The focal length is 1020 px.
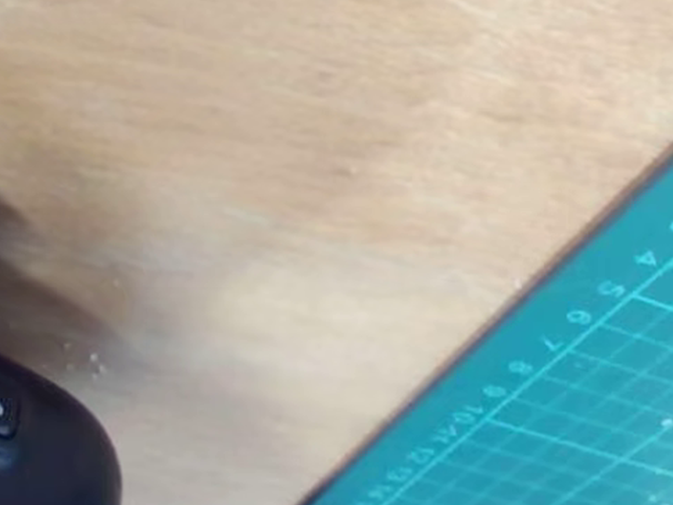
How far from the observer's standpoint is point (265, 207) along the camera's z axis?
299mm

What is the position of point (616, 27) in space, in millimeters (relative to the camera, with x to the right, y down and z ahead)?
(65, -52, 263)

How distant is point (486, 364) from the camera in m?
0.351

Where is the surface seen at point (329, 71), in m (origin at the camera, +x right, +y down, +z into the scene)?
(-0.002, -0.045, 0.266)

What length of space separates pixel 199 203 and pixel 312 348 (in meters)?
0.075

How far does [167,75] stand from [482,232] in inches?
4.10

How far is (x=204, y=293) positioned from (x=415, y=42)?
10.7 centimetres

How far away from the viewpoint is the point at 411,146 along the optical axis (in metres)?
0.286

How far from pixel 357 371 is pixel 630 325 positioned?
8.7 cm

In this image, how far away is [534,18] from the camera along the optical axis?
0.260 meters

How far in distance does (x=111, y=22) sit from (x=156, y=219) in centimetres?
6.5

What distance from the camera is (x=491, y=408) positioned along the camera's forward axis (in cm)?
36.8

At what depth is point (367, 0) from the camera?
253 mm

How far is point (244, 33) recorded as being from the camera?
25.7 cm

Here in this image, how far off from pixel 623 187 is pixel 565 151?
0.022 meters

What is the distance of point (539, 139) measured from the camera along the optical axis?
0.286 metres

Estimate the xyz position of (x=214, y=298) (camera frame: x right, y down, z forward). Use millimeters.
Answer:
(-38, 14, 325)

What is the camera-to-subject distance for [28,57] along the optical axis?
25.8cm
